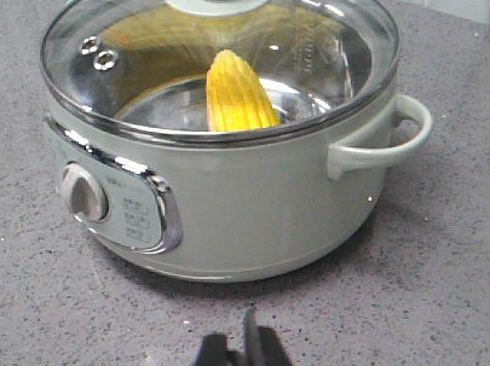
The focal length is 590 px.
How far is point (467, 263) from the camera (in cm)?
43.2
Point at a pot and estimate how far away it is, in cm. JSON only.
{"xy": [194, 203], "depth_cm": 34.4}
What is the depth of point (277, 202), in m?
0.350
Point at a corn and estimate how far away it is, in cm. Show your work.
Location: (237, 100)
Opposite edges: (207, 92), (263, 87)
Size in pixels = sqrt((263 - 207)**2 + (92 - 87)**2) = 56 px
Physical size ~ 4.2 cm
Depth = focal length * physical size / size in pixels = 590 * 4.2 / 56 = 44.2 cm
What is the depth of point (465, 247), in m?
0.443
